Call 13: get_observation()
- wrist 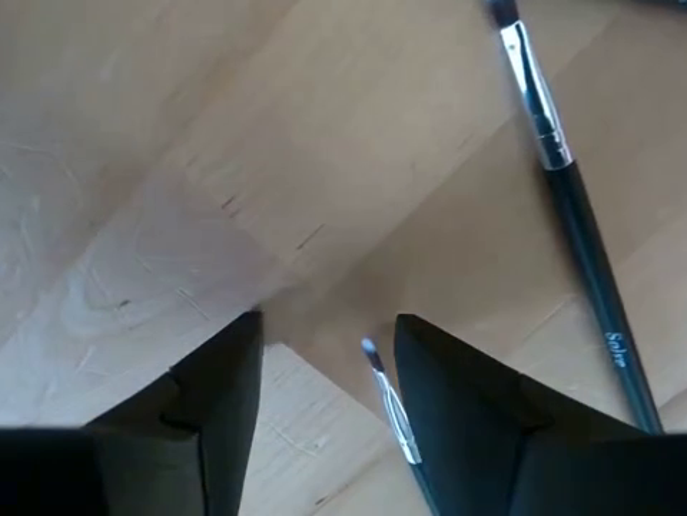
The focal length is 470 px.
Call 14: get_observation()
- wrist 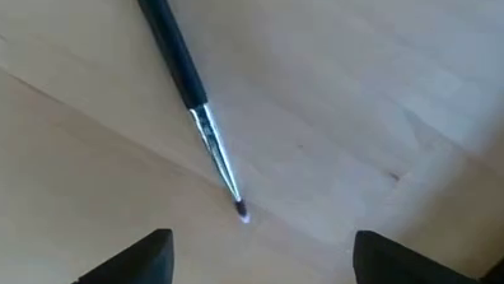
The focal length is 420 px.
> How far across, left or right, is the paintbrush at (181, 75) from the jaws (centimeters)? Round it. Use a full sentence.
Centering the tool tip on the paintbrush at (181, 75) calls for a sideways translation of 2 cm left.
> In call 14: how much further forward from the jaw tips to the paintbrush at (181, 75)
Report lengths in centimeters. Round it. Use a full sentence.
The remaining forward travel before the fingers are even with the paintbrush at (181, 75) is 1 cm.
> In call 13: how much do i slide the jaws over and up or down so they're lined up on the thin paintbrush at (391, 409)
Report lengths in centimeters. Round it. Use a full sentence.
Aligning the claw with the thin paintbrush at (391, 409) in the end effector's frame takes 2 cm right and 2 cm down.
